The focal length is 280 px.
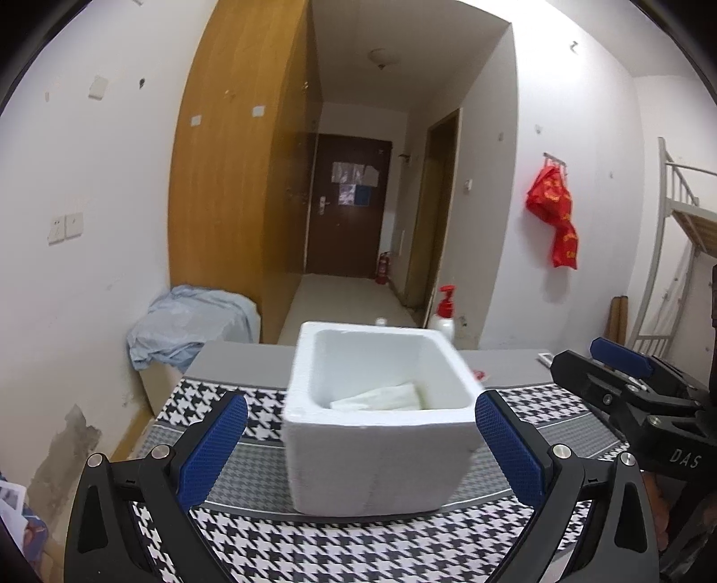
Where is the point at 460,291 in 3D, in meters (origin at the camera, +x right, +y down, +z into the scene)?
(0.695, -0.143, 1.840)

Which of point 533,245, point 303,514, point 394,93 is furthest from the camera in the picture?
point 394,93

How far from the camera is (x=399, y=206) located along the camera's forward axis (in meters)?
3.50

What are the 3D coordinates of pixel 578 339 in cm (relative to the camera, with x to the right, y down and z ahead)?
(170.6, 21.2, 165.9)

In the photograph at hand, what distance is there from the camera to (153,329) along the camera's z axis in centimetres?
97.8

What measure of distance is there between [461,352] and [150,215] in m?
1.46

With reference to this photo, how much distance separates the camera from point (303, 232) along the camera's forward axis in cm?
321.1

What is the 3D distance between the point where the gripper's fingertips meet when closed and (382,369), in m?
0.23

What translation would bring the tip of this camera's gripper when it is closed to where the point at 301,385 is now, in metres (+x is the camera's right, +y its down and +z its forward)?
(-0.049, 0.026, 0.091)

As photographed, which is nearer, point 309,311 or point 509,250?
point 509,250

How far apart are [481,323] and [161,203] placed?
6.342 ft

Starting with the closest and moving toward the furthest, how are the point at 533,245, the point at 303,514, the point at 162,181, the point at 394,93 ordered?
the point at 303,514 < the point at 162,181 < the point at 533,245 < the point at 394,93

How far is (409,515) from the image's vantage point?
0.830ft

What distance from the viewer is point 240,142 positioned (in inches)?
43.29

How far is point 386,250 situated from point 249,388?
3682 millimetres

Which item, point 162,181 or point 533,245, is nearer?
point 162,181

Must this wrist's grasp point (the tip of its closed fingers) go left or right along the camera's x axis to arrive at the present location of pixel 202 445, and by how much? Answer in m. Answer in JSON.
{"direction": "left", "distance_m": 0.051}

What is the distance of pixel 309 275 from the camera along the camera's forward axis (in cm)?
386.6

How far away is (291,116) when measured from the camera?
1423 millimetres

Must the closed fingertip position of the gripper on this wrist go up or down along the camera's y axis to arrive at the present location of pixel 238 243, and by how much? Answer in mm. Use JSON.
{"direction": "up", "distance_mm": 390}

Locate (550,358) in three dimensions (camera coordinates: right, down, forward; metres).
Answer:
(0.513, 0.127, 0.612)

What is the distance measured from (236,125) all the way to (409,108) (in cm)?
300.0

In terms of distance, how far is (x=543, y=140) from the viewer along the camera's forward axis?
3.609 ft

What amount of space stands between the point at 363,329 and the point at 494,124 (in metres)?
1.76

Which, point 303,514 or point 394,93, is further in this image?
point 394,93

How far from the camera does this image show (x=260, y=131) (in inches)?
42.99

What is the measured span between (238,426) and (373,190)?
3.92 metres
